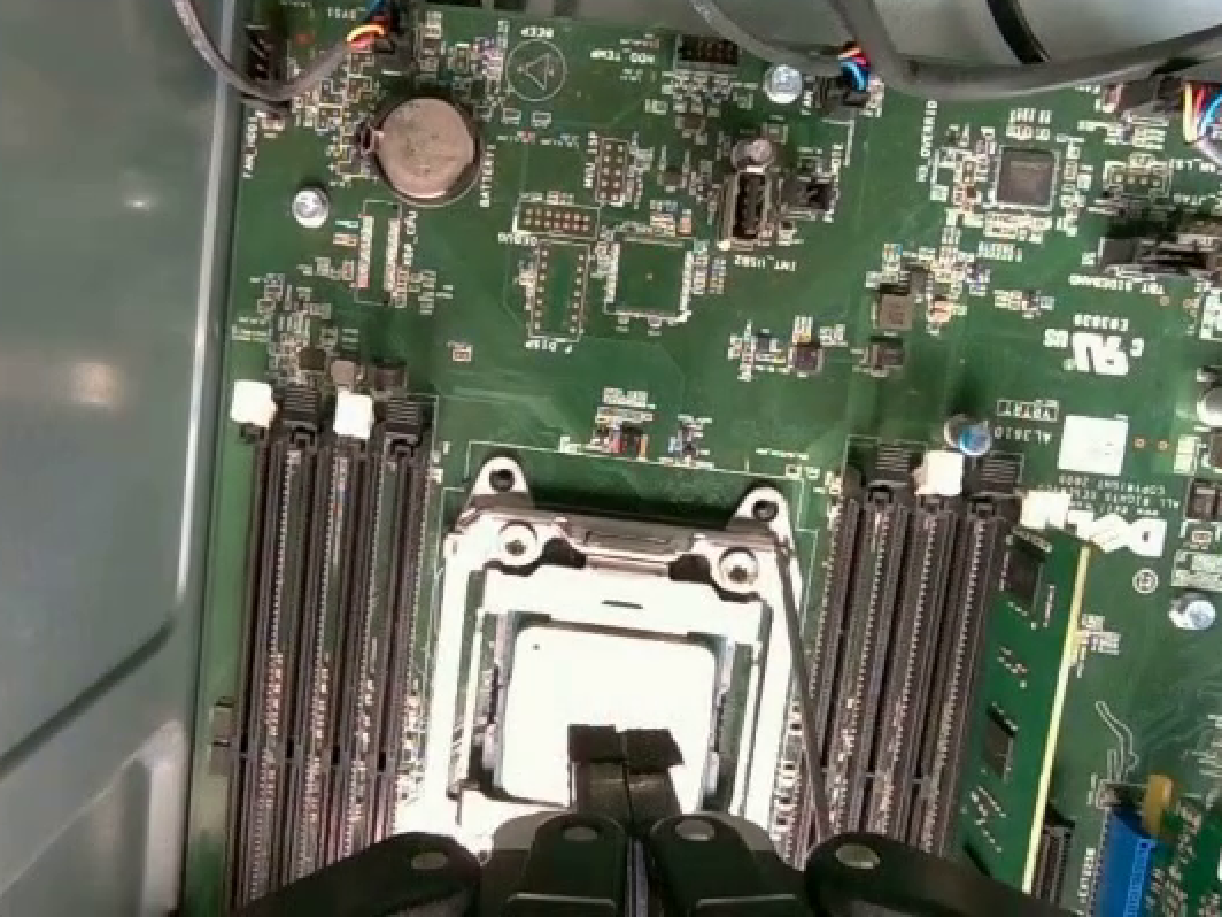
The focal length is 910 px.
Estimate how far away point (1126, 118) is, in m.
0.183
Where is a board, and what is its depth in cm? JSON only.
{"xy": [570, 318], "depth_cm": 19.1}
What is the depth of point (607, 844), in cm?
10.2
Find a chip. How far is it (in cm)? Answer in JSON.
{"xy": [1025, 168], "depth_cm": 18.4}
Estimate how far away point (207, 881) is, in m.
0.205
